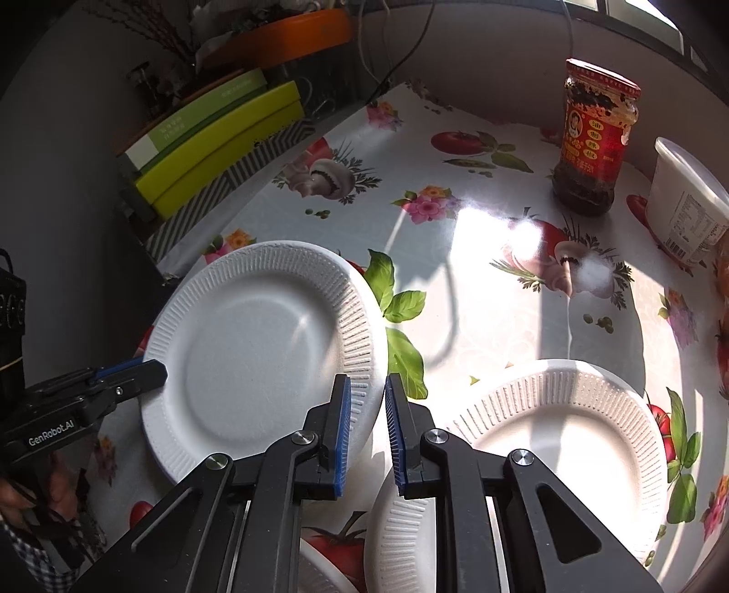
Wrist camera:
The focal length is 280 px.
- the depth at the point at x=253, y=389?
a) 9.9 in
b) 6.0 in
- b)
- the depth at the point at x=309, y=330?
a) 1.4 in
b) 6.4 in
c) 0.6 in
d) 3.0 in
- b)
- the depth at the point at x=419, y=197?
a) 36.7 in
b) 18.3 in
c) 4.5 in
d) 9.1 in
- d)
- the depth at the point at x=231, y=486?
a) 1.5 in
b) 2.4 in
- b)
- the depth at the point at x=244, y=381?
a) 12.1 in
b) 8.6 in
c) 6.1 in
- c)
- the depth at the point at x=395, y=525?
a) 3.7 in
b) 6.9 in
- a)
